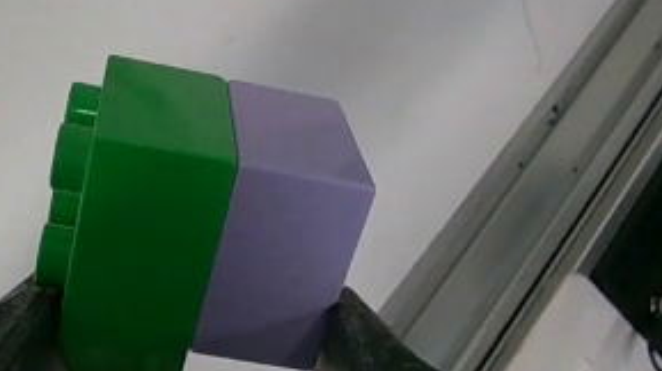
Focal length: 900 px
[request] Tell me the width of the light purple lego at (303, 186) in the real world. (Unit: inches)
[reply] Around 0.7in across.
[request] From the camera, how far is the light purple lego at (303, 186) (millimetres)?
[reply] 120mm or so.
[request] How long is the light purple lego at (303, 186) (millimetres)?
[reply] It comes to about 42mm.
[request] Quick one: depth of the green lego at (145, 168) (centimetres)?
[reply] 11.9cm, roughly.
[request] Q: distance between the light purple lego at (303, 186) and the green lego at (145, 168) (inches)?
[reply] Looks like 0.8in.
